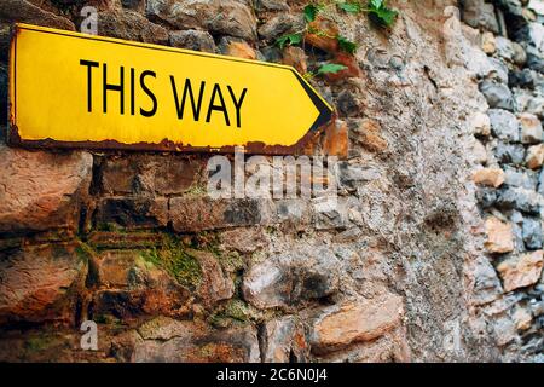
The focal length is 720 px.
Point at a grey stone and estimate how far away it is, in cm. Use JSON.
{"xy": [291, 278], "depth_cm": 130.3}
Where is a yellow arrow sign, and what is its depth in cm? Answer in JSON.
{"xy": [154, 97], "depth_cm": 119.8}
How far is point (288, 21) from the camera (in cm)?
138.9
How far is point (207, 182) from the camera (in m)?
1.255
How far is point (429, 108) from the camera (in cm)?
158.6
